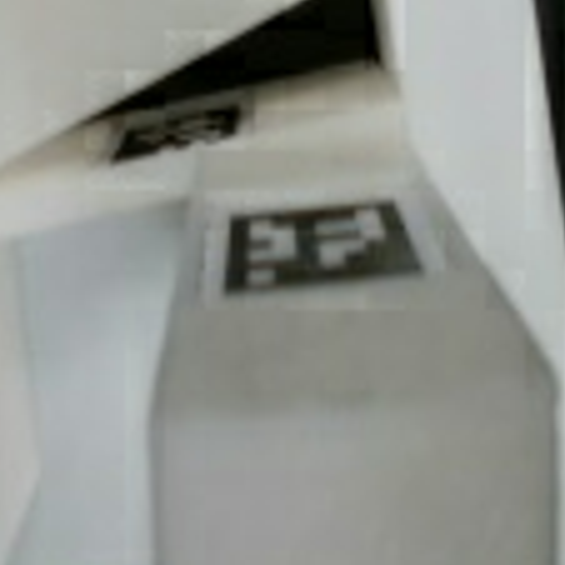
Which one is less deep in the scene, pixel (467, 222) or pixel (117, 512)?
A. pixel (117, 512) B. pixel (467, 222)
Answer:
B.
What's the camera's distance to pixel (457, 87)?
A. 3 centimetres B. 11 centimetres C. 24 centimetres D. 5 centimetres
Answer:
B.
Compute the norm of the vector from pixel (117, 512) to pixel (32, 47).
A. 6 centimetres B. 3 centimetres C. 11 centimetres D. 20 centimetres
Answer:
A.
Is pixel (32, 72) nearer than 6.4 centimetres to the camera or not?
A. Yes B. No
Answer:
B.
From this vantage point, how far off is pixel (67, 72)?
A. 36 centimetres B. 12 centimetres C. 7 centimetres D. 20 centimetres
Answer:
B.
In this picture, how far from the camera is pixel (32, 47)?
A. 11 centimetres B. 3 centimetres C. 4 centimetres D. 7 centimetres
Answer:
A.
